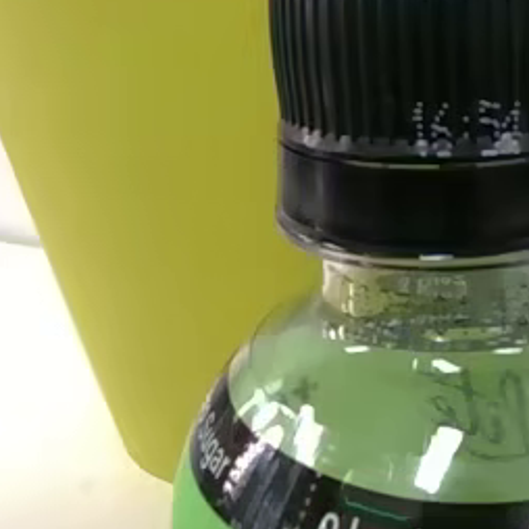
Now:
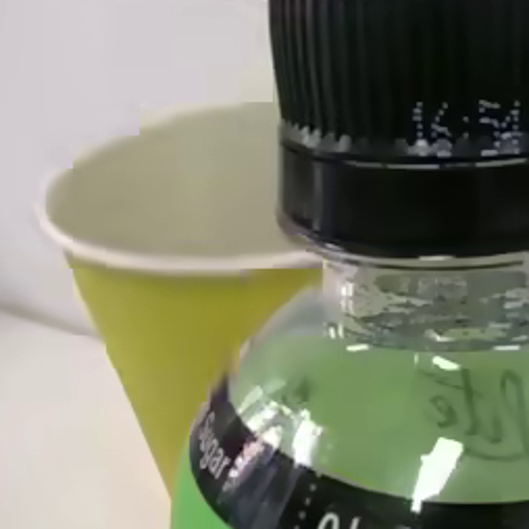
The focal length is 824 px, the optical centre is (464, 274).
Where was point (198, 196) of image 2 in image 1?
out of view
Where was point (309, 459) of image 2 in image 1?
moved
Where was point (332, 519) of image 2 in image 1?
moved
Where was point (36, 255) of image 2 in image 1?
out of view
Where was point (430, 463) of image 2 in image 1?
moved
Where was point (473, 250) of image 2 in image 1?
moved
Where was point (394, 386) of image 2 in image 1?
moved
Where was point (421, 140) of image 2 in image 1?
moved
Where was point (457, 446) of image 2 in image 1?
moved
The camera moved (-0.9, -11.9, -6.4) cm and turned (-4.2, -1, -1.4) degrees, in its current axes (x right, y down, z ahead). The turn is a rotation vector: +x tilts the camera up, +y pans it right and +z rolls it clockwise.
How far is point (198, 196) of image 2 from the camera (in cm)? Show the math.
Match in image 1: out of view, so can't triangulate
Depth by eye ~ 43.4 cm
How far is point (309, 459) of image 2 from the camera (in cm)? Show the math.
Match in image 1: it moved, so can't triangulate
Depth by eye ~ 7.9 cm
